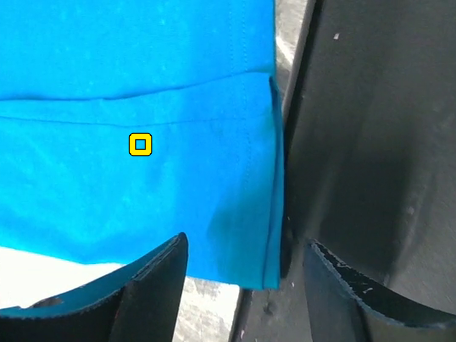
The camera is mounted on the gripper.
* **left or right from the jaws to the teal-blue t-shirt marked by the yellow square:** left
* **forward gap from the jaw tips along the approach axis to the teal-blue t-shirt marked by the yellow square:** 5.6 cm
